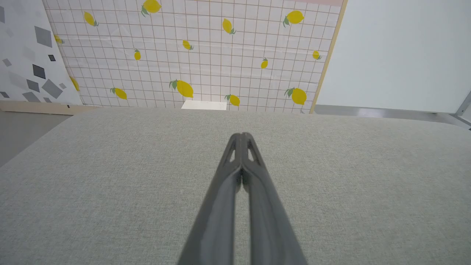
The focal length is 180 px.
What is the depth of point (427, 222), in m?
0.208
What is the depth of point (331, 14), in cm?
73.5
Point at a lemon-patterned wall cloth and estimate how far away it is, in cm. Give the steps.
Pixel: (157, 52)
Opposite edges: (63, 56), (326, 56)
Size in the image = 326 - 63 = 263 px
Real size ≈ 124.7 cm
Distance = focal length × real size / size in the image = 180 × 124.7 / 263 = 85.3 cm
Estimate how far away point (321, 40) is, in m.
0.788
